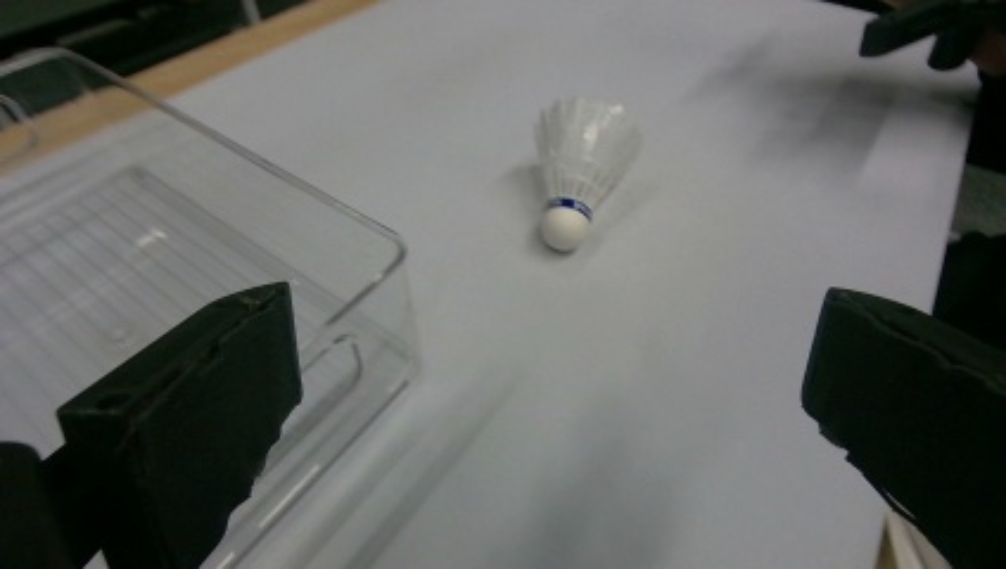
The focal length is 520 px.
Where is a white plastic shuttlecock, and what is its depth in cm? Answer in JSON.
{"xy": [589, 133], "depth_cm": 28.3}
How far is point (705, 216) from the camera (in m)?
0.309
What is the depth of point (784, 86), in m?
0.412
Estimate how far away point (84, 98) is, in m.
0.305
